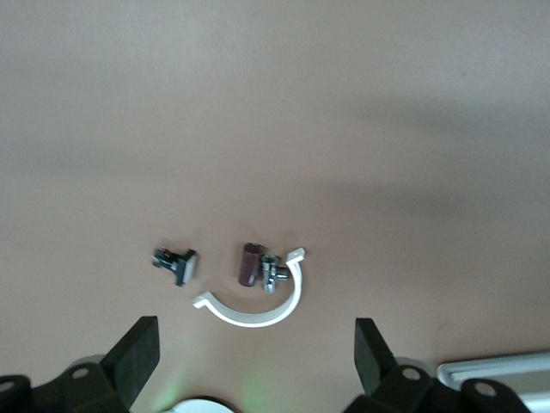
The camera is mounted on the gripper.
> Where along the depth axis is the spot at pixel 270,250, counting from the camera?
509 mm
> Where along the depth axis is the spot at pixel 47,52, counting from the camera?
418 mm
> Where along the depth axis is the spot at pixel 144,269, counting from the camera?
539 mm
